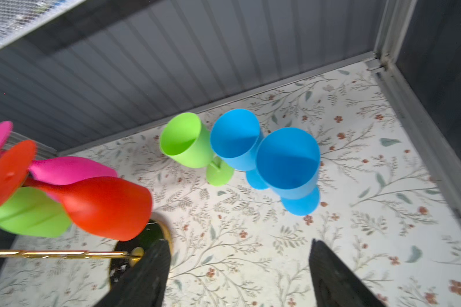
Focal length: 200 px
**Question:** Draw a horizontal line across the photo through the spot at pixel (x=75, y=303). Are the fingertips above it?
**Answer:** yes

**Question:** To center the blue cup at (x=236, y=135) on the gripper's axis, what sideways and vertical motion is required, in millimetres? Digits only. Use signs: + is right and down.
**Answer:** [-4, 62]

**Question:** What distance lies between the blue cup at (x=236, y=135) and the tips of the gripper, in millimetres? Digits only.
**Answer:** 261

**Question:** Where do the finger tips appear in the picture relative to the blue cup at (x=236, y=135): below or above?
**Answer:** below

